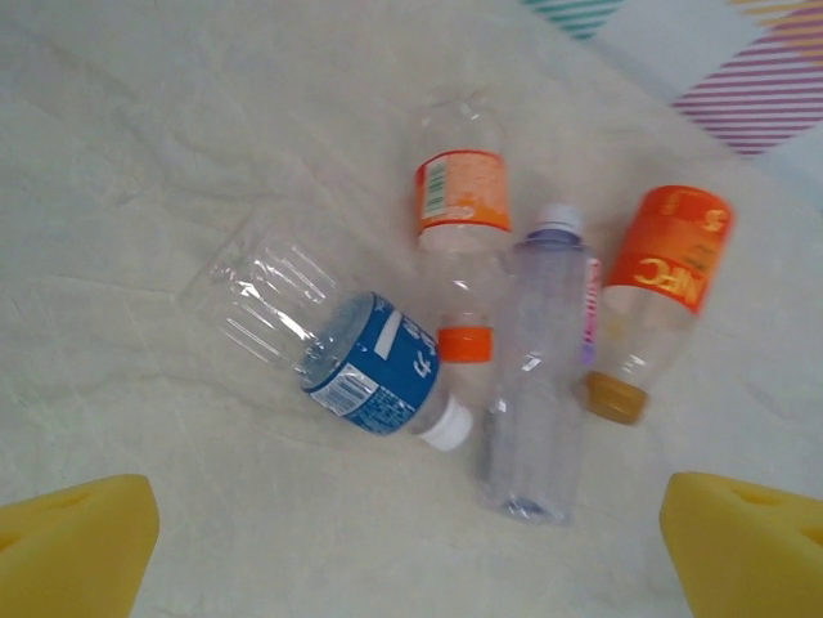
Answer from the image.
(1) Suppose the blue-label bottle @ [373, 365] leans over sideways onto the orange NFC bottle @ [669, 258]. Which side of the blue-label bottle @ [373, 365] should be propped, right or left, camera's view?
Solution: right
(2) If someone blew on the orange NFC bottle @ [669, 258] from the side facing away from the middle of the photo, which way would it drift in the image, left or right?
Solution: left
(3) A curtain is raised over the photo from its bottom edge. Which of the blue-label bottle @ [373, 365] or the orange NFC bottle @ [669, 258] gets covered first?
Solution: the blue-label bottle
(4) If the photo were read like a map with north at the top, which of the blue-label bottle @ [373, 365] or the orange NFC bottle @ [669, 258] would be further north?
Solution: the orange NFC bottle
